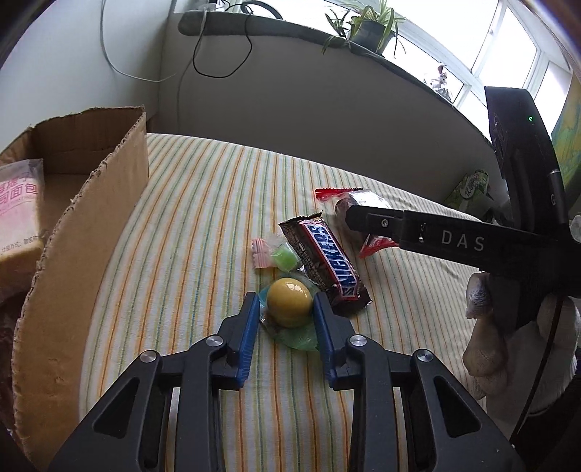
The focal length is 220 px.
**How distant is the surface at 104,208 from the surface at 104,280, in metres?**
0.045 metres

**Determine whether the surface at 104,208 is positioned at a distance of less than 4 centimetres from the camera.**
no

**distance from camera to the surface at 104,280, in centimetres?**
10.0 centimetres

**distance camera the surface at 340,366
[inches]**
2.6 inches

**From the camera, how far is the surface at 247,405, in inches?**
3.4 inches

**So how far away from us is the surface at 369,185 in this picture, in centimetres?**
25.2 centimetres

